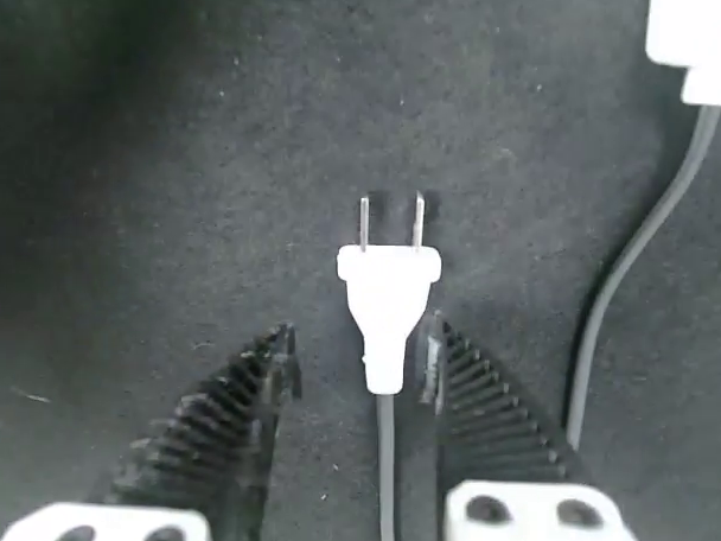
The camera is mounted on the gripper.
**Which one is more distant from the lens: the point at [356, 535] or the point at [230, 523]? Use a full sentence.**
In terms of distance to the camera, between the point at [356, 535] and the point at [230, 523] the larger belongs to the point at [356, 535].

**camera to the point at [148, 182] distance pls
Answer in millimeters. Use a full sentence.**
The camera sees the point at [148, 182] at a depth of 131 millimeters.

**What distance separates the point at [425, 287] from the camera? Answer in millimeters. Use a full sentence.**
The distance between the lens and the point at [425, 287] is 134 millimeters.

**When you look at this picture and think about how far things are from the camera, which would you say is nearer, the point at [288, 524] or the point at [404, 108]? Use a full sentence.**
Of the point at [288, 524] and the point at [404, 108], the one in front from the camera's view is the point at [404, 108].

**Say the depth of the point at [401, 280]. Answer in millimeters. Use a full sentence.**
The distance from the camera to the point at [401, 280] is 131 millimeters.

